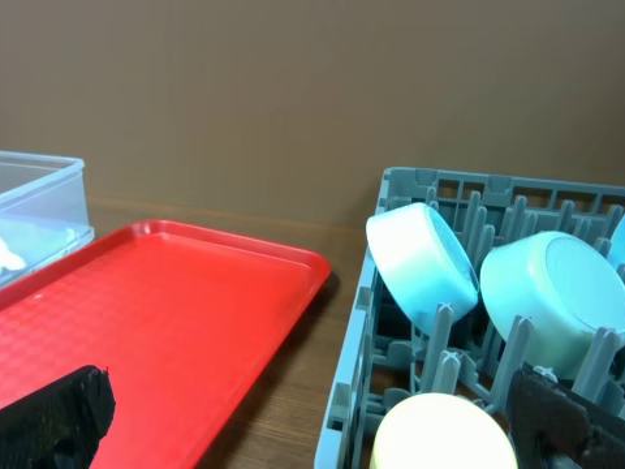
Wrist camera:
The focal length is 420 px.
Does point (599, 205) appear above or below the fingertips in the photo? Above
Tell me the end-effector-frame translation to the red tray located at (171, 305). Left: 14.4 cm, down: 17.9 cm and forward: 29.6 cm
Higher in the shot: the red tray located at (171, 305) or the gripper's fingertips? The red tray located at (171, 305)
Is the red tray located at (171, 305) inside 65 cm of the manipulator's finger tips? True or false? True
